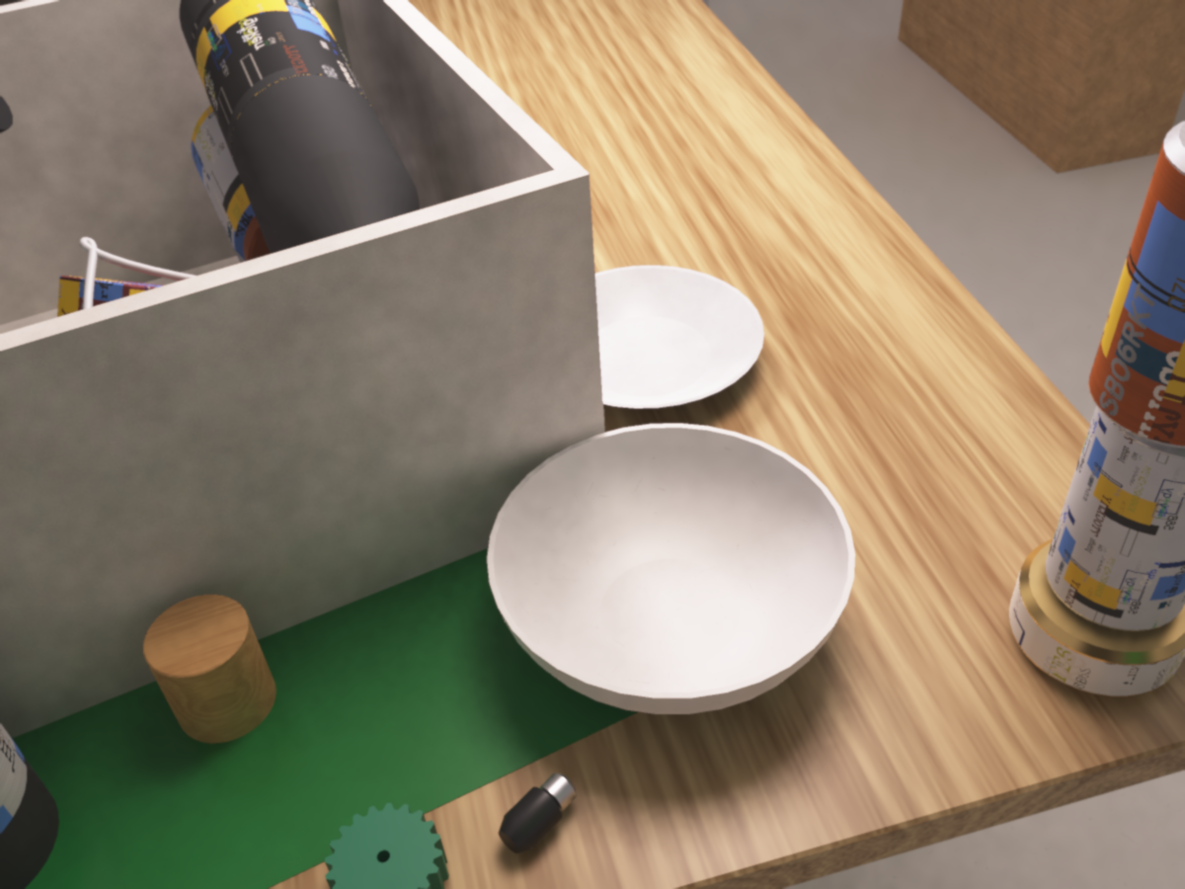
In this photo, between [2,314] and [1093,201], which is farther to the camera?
[1093,201]

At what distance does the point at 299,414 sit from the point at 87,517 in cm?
10.6

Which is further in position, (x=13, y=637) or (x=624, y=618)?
(x=624, y=618)

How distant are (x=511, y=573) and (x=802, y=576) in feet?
0.510

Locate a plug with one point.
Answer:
[536, 813]

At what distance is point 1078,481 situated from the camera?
1.722 ft

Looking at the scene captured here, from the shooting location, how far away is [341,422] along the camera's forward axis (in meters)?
0.554

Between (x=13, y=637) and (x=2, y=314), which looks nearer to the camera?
(x=13, y=637)

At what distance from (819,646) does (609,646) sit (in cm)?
11.7

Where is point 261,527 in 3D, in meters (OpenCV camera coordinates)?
(-0.168, 0.042, 0.571)

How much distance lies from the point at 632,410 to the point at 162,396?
325 mm

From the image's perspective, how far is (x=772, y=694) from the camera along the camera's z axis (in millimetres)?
574

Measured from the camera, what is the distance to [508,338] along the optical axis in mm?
570

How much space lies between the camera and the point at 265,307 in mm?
497

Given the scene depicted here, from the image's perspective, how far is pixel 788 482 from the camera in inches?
24.46

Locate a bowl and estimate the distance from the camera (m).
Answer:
(671,567), 0.634 m

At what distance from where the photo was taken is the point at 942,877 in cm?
142.7

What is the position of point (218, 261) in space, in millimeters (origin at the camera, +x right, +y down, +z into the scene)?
(-297, -146, 896)

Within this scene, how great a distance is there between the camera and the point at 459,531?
2.096 ft
